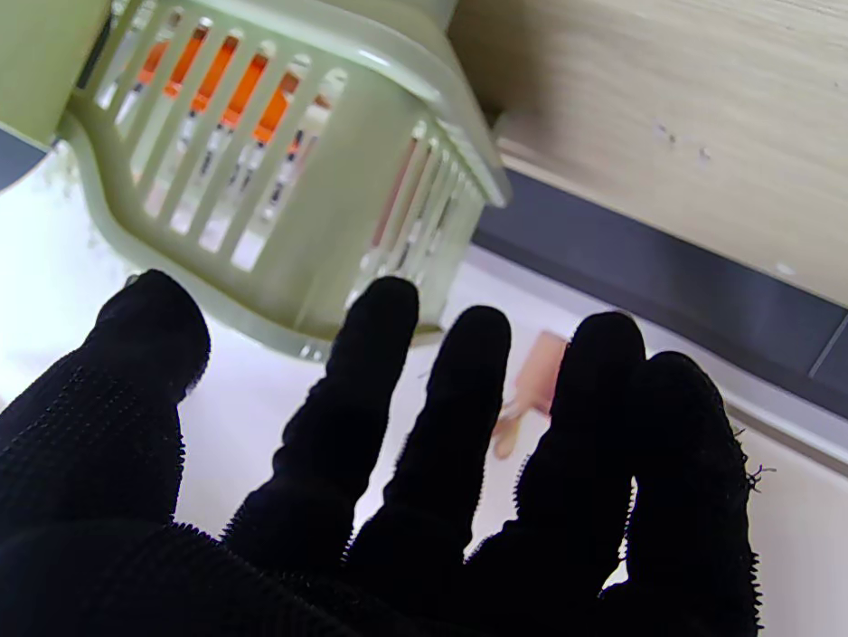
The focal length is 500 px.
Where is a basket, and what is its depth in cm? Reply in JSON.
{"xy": [270, 124], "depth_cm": 22.7}
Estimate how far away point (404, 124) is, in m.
0.23
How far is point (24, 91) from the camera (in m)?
0.22
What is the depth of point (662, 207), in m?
0.42
